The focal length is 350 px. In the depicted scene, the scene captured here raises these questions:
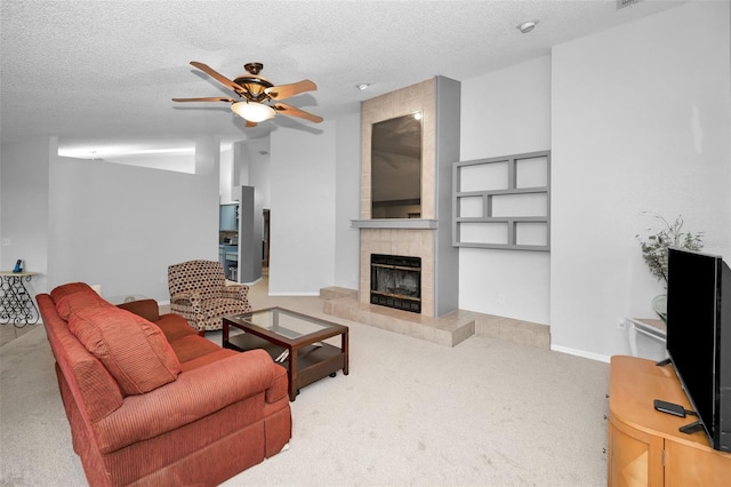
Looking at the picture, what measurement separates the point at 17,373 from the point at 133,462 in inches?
105

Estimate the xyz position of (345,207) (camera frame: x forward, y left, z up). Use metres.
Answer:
(6.29, 0.36, 0.65)

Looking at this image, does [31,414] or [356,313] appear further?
[356,313]

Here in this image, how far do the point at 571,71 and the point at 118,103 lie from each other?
5.34 m

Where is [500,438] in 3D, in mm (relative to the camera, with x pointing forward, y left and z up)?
(2143, -832, -1197)

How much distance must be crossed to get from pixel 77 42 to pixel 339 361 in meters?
3.59

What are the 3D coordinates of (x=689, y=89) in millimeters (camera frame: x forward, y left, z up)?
(2955, -2745, 1302)

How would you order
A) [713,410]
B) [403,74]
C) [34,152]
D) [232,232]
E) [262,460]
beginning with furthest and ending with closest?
[232,232], [34,152], [403,74], [262,460], [713,410]

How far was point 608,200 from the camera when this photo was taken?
132 inches

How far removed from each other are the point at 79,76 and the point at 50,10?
1.22 meters

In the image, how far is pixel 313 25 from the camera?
120 inches

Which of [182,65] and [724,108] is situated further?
[182,65]

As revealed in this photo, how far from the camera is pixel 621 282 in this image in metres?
3.28

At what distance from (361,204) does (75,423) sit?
4.03 metres

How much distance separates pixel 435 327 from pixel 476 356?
1.93ft

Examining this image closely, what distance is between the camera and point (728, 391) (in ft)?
3.94

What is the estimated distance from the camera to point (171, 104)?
15.4ft

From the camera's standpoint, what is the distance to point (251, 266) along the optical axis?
8.52 m

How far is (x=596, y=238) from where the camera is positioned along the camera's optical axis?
341 centimetres

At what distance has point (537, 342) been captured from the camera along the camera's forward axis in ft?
12.3

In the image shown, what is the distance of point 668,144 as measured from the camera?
9.96ft

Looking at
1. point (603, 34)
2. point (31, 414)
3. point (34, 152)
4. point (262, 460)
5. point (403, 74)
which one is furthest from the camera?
point (34, 152)

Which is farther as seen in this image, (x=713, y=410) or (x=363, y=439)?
(x=363, y=439)
